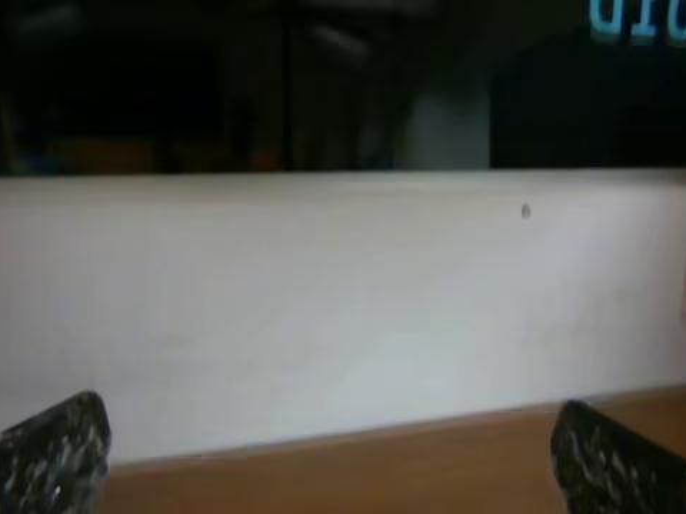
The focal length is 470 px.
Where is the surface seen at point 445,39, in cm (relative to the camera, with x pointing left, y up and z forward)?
(-15.3, 32.6, 69.3)

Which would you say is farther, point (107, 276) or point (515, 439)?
point (515, 439)

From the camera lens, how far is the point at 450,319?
0.72m

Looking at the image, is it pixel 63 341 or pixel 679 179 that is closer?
pixel 63 341

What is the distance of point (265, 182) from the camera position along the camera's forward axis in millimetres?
617

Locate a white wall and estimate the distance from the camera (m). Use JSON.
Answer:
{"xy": [309, 299], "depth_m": 0.658}

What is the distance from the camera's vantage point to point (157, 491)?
0.58 metres

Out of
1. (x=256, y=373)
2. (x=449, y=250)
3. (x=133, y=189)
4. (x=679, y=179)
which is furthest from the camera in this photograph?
(x=679, y=179)

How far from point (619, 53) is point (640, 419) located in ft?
1.98

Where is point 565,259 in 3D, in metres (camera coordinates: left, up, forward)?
(-0.362, -0.003, 0.756)

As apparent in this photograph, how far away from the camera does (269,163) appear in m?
0.66

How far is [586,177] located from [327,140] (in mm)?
432

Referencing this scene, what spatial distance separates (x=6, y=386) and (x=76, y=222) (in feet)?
0.75

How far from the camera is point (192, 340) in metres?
0.62

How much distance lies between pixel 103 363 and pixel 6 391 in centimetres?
11.8

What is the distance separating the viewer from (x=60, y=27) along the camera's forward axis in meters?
0.57

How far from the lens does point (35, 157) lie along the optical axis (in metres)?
0.58

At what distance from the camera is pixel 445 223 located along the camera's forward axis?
0.69m
